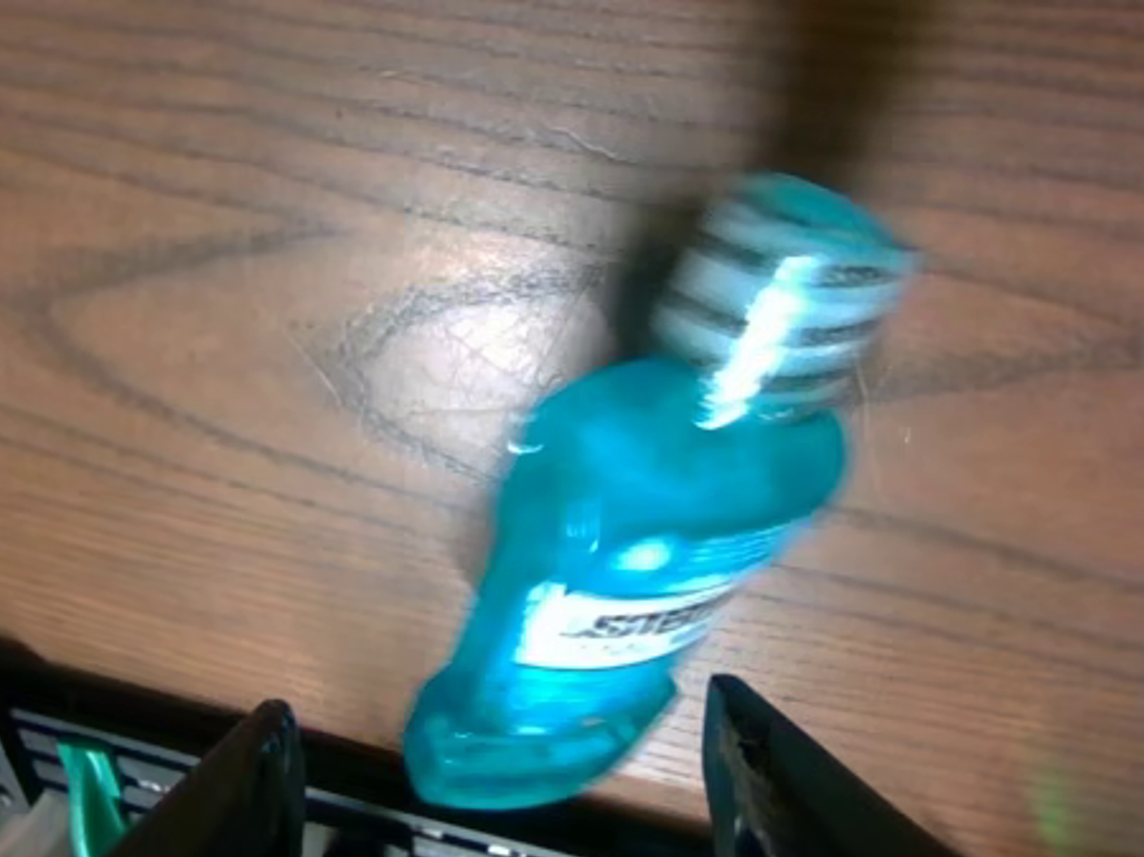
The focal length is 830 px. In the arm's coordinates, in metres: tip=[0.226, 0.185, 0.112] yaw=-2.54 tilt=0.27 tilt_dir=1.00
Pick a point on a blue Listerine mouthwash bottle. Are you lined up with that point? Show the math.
Blue Listerine mouthwash bottle: at (680, 461)
Where the gripper would land: (612, 340)
Gap right in the picture ≈ 0.019 m
Gap up in the picture ≈ 0.001 m
Picture right, in the arm's axes = (cos(yaw), sin(yaw)) = (cos(-2.54), sin(-2.54)) = (-0.824, -0.566)
Picture up, in the arm's axes = (-sin(yaw), cos(yaw)) = (0.566, -0.824)
Move = gap right × picture right + gap up × picture up = 0.019 × (-0.824, -0.566) + 0.001 × (0.566, -0.824) = (-0.015, -0.012) m
New position = tip + move = (0.226, 0.185) + (-0.015, -0.012) = (0.211, 0.173) m
Length of the move = √((-0.015)² + (-0.012)²) = 0.019 m
Lined up (within 0.02 m)? 0.019 < 0.02, so yes
